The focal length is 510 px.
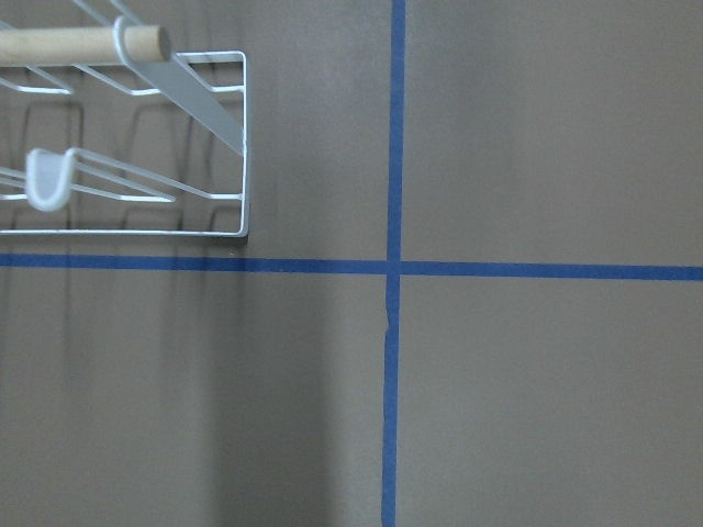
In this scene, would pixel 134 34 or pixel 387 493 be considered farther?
pixel 387 493

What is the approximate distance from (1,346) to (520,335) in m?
0.382

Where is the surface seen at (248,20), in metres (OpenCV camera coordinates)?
(-0.077, -0.179, 0.375)

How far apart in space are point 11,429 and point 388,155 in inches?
13.63

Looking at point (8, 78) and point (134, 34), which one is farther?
point (8, 78)

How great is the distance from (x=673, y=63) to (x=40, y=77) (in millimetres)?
462

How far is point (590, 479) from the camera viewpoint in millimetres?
351

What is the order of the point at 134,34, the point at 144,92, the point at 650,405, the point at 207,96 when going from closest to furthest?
the point at 134,34 → the point at 207,96 → the point at 650,405 → the point at 144,92

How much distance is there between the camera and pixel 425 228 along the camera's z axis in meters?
0.363

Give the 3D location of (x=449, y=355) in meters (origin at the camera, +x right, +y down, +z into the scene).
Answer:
(0.069, 0.066, 0.359)

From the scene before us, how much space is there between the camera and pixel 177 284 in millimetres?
373

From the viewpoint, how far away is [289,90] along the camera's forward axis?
37.1 centimetres

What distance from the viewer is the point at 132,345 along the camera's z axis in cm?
37.4

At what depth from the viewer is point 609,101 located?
1.174ft

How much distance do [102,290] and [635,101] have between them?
40.8 cm

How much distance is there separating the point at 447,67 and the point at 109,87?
9.88 inches

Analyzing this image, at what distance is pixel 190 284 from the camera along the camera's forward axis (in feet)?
1.223

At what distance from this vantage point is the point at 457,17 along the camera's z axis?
1.199ft

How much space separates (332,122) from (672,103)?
0.240 metres

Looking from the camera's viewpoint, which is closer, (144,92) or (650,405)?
(650,405)

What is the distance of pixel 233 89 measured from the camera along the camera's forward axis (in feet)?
1.208

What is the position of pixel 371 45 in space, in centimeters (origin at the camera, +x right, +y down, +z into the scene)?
(1.4, -15.7, 36.9)

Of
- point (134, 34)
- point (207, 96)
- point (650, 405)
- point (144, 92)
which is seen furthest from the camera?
point (144, 92)
